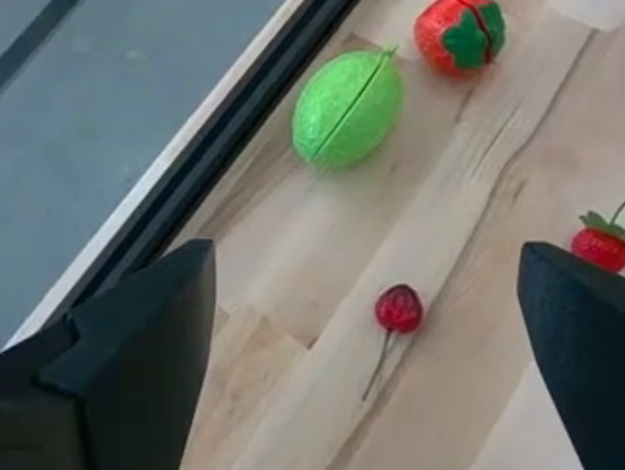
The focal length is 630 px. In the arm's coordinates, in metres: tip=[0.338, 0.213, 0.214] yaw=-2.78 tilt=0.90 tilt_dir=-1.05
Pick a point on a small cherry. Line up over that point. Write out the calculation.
Small cherry: at (398, 309)
Spot straight below the gripper: (421, 425)
Error right in the image ≈ -0.006 m
Error up in the image ≈ 0.047 m
Image right, in the arm's axes = (cos(yaw), sin(yaw)) = (cos(-2.78), sin(-2.78)) = (-0.935, -0.354)
Image up, in the arm's axes = (-sin(yaw), cos(yaw)) = (0.354, -0.935)
Move = error right × image right + error up × image up = -0.006 × (-0.935, -0.354) + 0.047 × (0.354, -0.935) = (0.022, -0.042) m
Target = tip + move = (0.338, 0.213) + (0.022, -0.042) = (0.360, 0.171) m
Distance to move = √(0.022² + (-0.042)²) = 0.047 m
Already lined up (within 0.02 m)? 0.047 ≥ 0.02, so no
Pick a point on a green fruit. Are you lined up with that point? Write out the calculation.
Green fruit: at (348, 109)
Spot straight below the gripper: (421, 425)
Error right in the image ≈ -0.022 m
Error up in the image ≈ 0.138 m
Image right, in the arm's axes = (cos(yaw), sin(yaw)) = (cos(-2.78), sin(-2.78)) = (-0.935, -0.354)
Image up, in the arm's axes = (-sin(yaw), cos(yaw)) = (0.354, -0.935)
Move = error right × image right + error up × image up = -0.022 × (-0.935, -0.354) + 0.138 × (0.354, -0.935) = (0.069, -0.121) m
Target = tip + move = (0.338, 0.213) + (0.069, -0.121) = (0.407, 0.092) m
Distance to move = √(0.069² + (-0.121)²) = 0.139 m
Lined up (within 0.02 m)? 0.139 ≥ 0.02, so no
